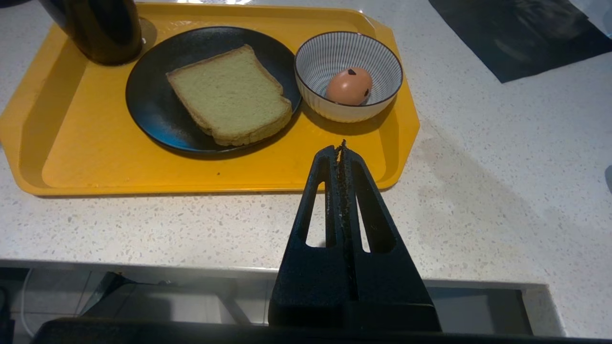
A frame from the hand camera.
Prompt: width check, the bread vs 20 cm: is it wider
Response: no

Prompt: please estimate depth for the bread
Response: 34 cm

